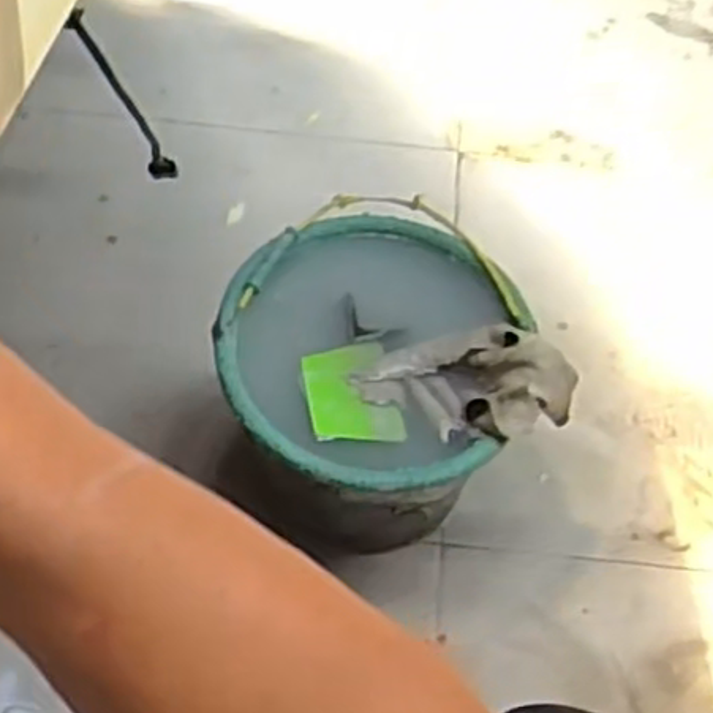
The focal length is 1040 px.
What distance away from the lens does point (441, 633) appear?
3.295 ft

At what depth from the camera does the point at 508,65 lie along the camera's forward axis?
5.337 feet

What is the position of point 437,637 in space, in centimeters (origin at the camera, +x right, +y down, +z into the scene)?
(7.9, 27.5, 100.2)

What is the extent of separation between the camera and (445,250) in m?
1.024

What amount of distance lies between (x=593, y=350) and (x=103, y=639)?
108.2 cm

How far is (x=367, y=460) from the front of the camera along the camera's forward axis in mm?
882

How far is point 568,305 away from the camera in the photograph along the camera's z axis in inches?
50.73

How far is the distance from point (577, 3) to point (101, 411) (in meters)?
1.079

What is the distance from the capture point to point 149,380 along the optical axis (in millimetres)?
1174

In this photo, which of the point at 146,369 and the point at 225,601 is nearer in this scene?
the point at 225,601

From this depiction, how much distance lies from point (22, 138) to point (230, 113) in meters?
0.287

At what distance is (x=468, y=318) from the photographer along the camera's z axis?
983 millimetres

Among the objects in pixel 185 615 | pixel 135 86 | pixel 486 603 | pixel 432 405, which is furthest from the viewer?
pixel 135 86

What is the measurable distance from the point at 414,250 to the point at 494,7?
858 millimetres

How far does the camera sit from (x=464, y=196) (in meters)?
1.372

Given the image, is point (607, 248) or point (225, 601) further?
point (607, 248)

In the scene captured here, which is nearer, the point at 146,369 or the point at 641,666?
the point at 641,666

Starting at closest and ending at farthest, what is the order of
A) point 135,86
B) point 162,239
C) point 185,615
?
point 185,615 → point 162,239 → point 135,86

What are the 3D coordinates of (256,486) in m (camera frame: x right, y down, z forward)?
(-0.100, 0.131, 1.041)

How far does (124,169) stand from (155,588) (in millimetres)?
1177

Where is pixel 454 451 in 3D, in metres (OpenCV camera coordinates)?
(0.084, 0.082, 0.887)

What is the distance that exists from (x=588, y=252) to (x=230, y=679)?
1.216 metres

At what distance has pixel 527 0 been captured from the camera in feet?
5.669
